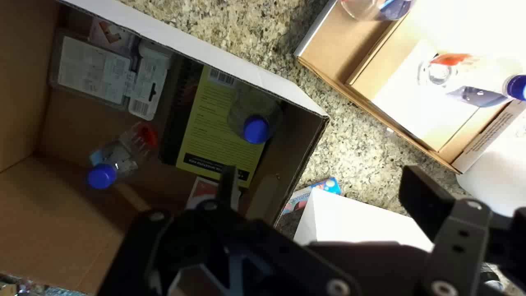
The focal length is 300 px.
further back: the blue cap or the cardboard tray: The cardboard tray.
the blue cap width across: 29 mm.
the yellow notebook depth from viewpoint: 524 mm.
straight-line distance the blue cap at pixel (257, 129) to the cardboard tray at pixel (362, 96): 284 mm.
